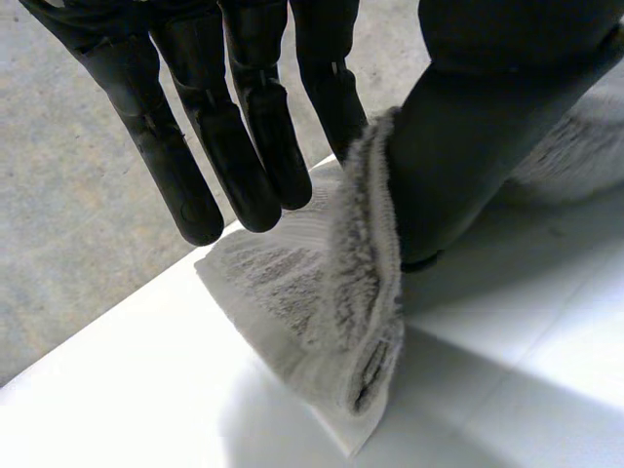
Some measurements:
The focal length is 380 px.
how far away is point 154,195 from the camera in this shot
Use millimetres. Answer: Approximately 567 mm.
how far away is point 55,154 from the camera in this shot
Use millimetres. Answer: Approximately 511 mm.
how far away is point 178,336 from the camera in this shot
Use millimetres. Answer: Approximately 375 mm.
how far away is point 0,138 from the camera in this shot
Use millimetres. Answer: Approximately 487 mm.
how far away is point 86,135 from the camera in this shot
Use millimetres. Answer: Approximately 525 mm.
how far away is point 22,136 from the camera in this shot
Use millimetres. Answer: Approximately 496 mm.
